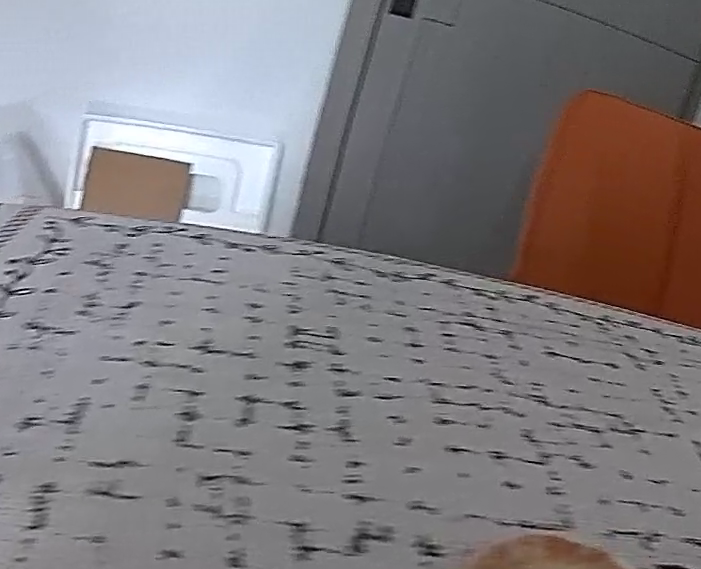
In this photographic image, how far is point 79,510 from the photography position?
0.227 meters

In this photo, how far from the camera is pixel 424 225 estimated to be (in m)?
1.787

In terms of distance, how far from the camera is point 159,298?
391 mm

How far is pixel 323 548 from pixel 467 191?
1.584 meters

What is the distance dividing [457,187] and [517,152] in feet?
0.546

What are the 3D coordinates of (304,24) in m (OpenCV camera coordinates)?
(-0.112, -0.583, 1.594)

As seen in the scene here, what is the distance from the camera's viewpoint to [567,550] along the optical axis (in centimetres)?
24.0

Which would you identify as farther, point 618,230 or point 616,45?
point 616,45

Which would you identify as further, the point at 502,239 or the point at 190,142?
the point at 502,239

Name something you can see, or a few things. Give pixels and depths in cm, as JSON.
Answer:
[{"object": "patterned desk", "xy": [249, 393], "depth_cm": 32.1}]

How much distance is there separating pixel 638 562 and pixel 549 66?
1.562 m

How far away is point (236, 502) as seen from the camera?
24.7 cm

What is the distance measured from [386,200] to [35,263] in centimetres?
139.8

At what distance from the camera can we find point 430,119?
169.1 cm

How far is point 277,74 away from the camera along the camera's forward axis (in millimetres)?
1635

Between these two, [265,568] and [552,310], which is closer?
[265,568]

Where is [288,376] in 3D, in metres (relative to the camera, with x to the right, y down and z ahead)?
(-0.029, 0.042, 0.344)

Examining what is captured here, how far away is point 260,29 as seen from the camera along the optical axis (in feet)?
5.223
